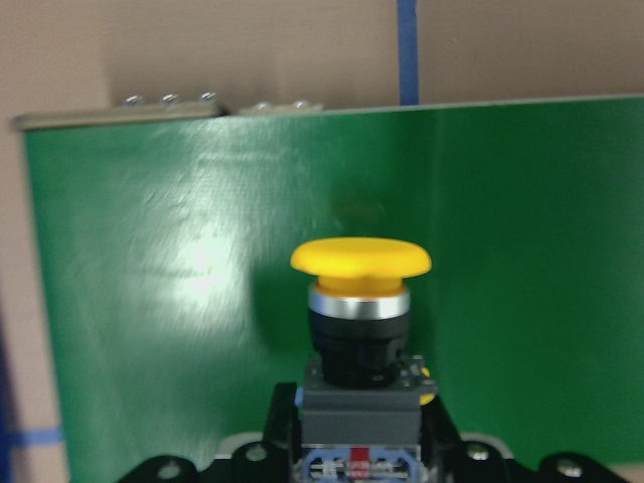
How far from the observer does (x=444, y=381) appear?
0.194 metres

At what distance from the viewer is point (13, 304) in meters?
0.256

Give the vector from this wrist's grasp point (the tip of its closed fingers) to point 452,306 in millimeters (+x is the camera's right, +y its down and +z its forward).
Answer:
(39, -32, 30)

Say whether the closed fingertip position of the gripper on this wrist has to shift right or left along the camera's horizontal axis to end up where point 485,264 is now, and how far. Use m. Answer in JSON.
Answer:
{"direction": "right", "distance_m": 0.052}

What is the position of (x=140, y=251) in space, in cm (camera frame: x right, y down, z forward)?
(-7.2, 0.3, 18.3)

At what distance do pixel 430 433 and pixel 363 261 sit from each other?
51 millimetres

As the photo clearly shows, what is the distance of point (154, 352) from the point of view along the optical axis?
0.189 metres

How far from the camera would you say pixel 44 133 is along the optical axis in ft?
0.579

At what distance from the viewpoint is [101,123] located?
0.175 m

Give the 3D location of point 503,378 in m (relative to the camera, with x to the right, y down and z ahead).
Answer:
(0.074, 0.056, 0.194)

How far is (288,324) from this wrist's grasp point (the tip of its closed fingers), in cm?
4.7

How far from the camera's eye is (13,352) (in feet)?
0.854

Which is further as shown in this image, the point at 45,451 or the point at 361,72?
the point at 45,451

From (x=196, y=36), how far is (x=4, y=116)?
108 mm

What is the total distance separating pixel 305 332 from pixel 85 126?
0.116 m

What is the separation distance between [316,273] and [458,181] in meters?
0.080

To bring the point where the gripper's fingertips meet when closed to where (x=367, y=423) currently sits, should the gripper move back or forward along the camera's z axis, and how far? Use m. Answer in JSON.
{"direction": "back", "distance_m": 0.034}

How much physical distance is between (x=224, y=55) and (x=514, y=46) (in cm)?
14.9

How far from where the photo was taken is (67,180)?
179 millimetres

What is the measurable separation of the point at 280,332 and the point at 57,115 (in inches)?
4.68

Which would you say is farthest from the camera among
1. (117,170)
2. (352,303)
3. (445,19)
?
(445,19)

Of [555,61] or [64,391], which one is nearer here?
[64,391]

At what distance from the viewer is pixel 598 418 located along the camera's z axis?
0.197m

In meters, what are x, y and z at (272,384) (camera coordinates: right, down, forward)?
(-0.022, 0.058, 0.192)

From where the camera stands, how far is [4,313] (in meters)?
0.257

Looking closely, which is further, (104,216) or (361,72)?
(361,72)

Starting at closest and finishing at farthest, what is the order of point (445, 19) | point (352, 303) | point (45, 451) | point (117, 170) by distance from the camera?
point (352, 303) → point (117, 170) → point (445, 19) → point (45, 451)
